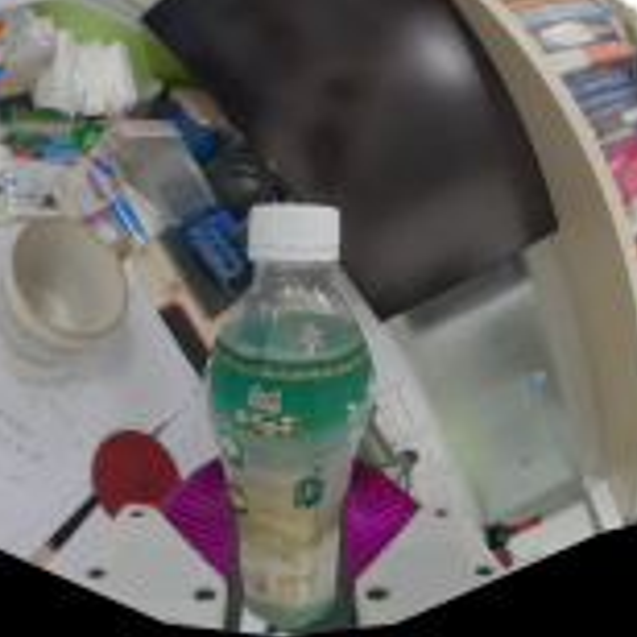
Distance, the cream paper cup at <59, 287> to the dark monitor at <337, 55>? Round it. Reply in plain English.
Answer: In the real scene, the cream paper cup at <59, 287> and the dark monitor at <337, 55> are separated by 0.37 metres, point to point.
Distance, the surface at <415, 577> to the surface at <589, 345>? Round it. Reply in plain English.
Answer: In the real scene, the surface at <415, 577> and the surface at <589, 345> are separated by 0.63 metres, point to point.
Distance, the surface at <539, 320> to the surface at <250, 35>? Round it. Reply in plain English.
Answer: In the real scene, the surface at <539, 320> and the surface at <250, 35> are separated by 0.63 metres, point to point.
Distance, the surface at <399, 291> to the surface at <589, 304>? Round it. Reply in plain English.
Answer: In the real scene, the surface at <399, 291> and the surface at <589, 304> are separated by 0.32 metres, point to point.
closer one? the cream paper cup at <59, 287> / the dark monitor at <337, 55>
Reply in plain English.
Answer: Out of the cream paper cup at <59, 287> and the dark monitor at <337, 55>, closest to the camera is the cream paper cup.
Depth estimate for the surface at <415, 577>, please. Round it. Reply in plain English.
Answer: The camera sees the surface at <415, 577> at a depth of 0.07 metres.
ok so the surface at <589, 345> and the surface at <502, 432>, which one is further away from the camera in this shot
Reply in plain English.
Answer: Measured from the camera, the farther of the surface at <589, 345> and the surface at <502, 432> is the surface at <502, 432>.
